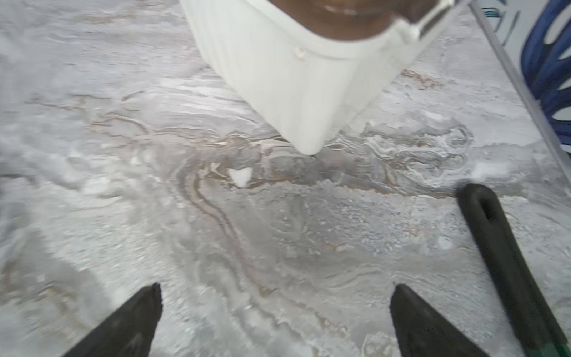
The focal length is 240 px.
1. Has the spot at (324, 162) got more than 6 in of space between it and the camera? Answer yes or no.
Yes
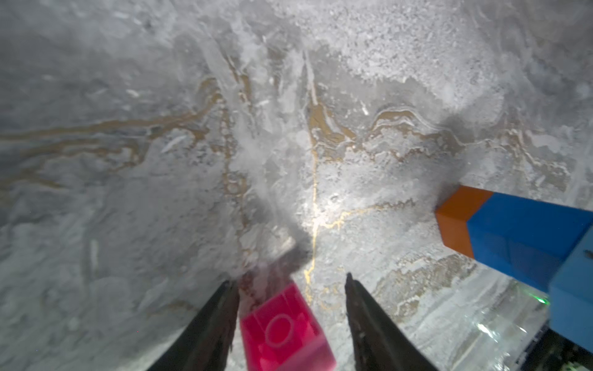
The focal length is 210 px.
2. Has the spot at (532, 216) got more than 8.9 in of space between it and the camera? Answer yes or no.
No
